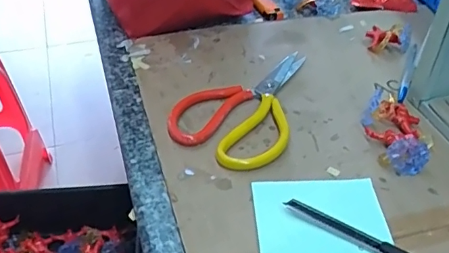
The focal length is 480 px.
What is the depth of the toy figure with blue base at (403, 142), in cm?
43.8
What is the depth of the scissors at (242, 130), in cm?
47.8
